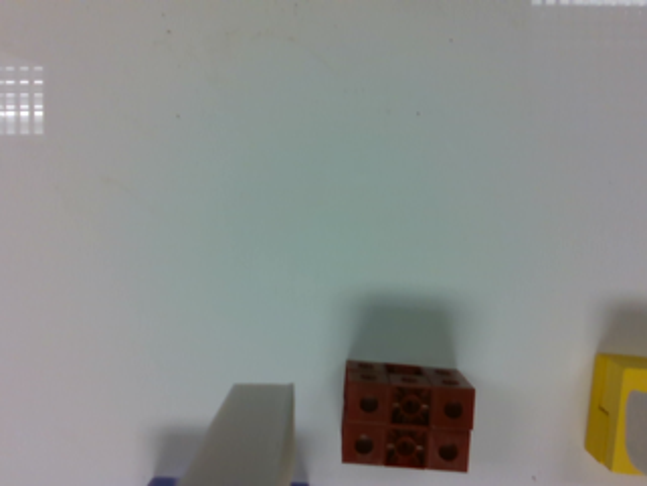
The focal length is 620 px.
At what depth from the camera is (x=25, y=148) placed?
0.310 metres

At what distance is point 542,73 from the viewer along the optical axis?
0.308 metres

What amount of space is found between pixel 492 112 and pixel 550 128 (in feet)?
0.099

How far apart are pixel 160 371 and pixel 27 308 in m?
0.074

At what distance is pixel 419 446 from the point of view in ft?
0.933

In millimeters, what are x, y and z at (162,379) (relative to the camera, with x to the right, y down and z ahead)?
(-82, 70, 315)

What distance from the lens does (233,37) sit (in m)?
0.308

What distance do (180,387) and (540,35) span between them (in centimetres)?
25.1

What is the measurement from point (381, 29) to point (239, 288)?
0.481ft

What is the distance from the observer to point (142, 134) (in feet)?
1.016

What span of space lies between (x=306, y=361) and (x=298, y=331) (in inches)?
0.63

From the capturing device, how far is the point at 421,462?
0.922 ft

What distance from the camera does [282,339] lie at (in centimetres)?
31.4

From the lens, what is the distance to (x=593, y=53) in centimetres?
30.8

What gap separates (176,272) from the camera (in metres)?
0.313

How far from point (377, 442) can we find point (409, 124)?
15.2 centimetres

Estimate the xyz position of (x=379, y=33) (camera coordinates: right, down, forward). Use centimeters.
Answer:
(2.7, -10.3, 30.8)

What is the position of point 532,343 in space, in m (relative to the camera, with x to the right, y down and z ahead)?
(0.105, 0.051, 0.314)
